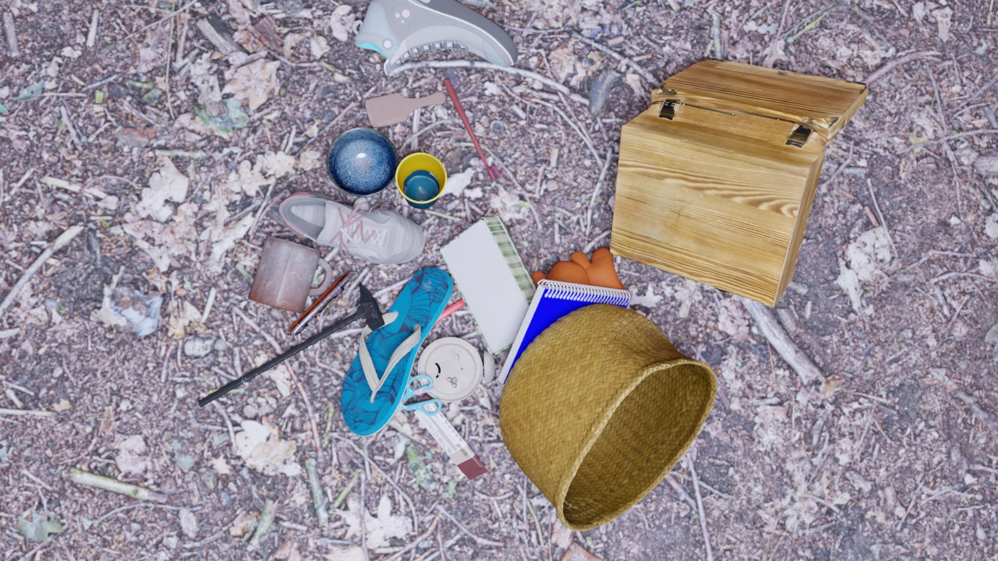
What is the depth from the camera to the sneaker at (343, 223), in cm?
111.5
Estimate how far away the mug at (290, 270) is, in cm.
114.2
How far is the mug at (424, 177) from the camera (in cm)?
114.7
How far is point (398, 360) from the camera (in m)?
1.107
